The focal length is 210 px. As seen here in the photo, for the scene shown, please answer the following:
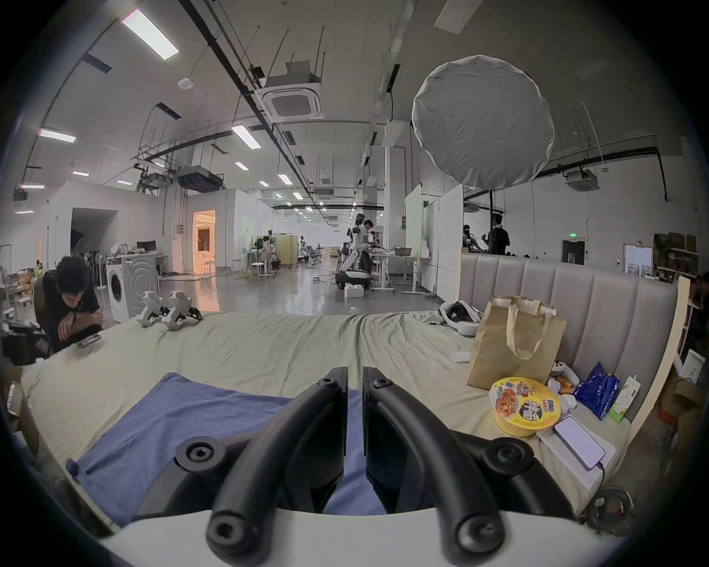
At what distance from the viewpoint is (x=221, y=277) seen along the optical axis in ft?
17.728

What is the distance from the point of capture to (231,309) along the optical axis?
9.503ft

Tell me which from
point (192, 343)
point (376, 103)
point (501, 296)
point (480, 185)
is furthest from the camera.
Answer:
point (376, 103)

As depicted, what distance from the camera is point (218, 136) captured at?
3469 millimetres

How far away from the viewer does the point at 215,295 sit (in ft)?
11.850

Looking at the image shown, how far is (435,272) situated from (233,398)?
11.840ft

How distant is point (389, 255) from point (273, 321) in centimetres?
323.5

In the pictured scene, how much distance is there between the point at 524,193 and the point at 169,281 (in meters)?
12.209

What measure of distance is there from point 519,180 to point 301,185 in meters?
7.657

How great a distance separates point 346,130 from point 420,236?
452.4cm

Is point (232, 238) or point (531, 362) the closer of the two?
point (531, 362)

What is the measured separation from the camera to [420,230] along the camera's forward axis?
12.393ft

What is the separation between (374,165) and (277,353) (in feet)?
23.897

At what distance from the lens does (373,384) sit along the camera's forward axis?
85 mm

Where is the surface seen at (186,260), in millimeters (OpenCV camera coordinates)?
(-5893, -844, 5805)

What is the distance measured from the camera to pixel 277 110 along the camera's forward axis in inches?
102.03

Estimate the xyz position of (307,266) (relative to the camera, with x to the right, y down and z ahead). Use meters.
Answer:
(-1.565, -0.596, 6.908)

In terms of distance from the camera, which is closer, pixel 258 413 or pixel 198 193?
pixel 258 413

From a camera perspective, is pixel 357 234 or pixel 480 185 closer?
pixel 480 185

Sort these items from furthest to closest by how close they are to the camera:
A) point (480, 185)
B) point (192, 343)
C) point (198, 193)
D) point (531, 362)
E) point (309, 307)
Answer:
point (198, 193)
point (309, 307)
point (480, 185)
point (192, 343)
point (531, 362)

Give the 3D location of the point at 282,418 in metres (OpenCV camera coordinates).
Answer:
(-0.025, 0.047, 0.061)

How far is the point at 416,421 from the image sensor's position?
0.059 m

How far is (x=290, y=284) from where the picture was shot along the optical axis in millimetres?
4708
